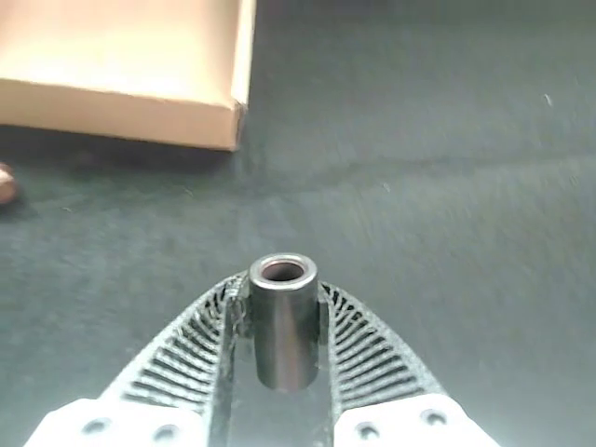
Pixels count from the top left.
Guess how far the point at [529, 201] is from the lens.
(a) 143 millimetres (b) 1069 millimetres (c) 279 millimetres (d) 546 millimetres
c
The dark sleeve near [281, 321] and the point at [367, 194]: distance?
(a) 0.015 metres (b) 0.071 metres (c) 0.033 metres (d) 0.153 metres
d
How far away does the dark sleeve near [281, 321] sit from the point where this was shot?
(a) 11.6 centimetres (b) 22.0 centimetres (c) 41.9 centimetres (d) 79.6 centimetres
a
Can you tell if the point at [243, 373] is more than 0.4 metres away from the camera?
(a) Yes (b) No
b
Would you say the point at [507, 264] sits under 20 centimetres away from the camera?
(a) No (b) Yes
a
